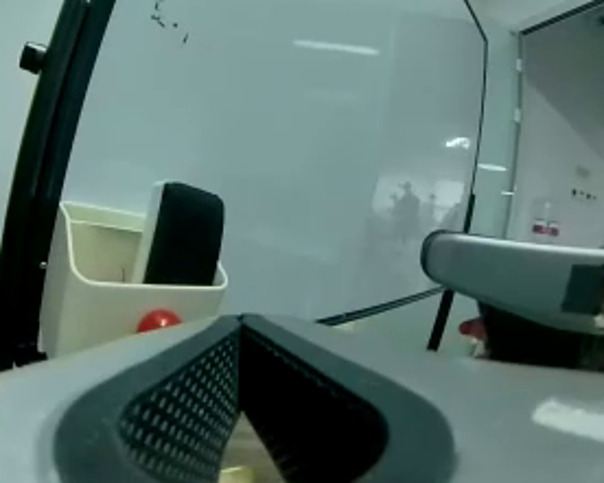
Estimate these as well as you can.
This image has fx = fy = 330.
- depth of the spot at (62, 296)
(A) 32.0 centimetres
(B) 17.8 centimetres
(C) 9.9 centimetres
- B
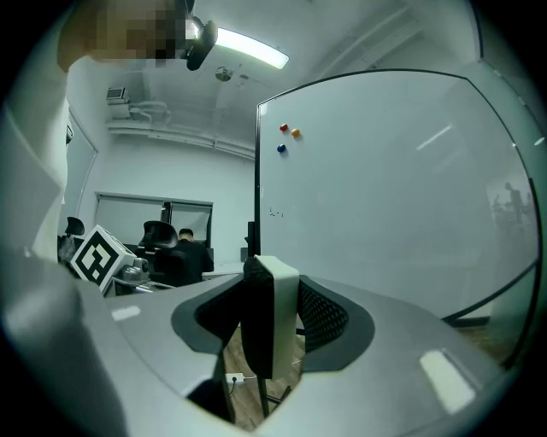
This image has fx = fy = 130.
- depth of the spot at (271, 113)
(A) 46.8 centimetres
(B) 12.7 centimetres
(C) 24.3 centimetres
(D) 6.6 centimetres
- A
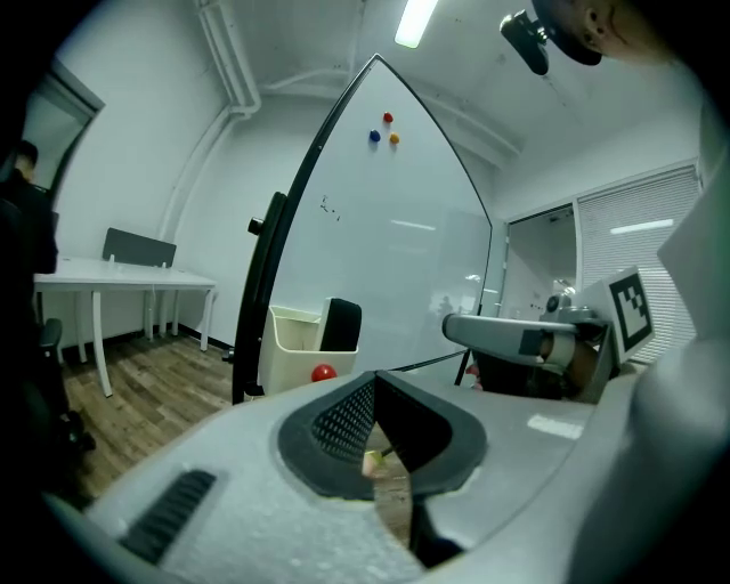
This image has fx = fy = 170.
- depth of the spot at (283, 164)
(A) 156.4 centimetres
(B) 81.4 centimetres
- A
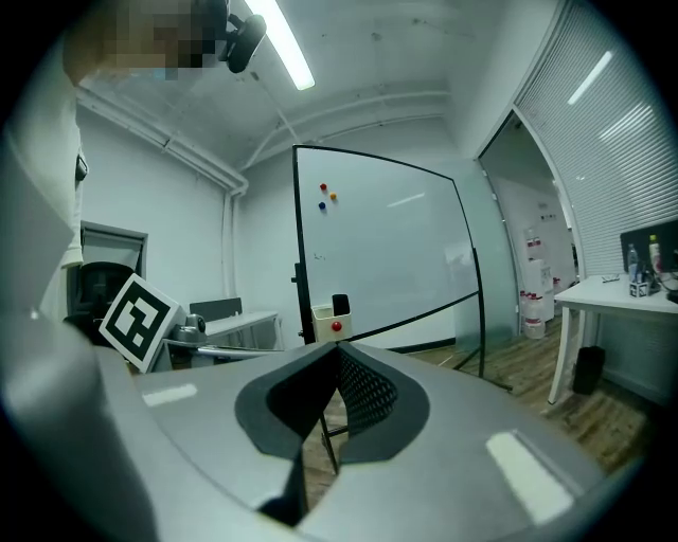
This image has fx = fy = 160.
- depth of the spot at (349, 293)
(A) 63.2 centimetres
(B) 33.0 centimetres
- A
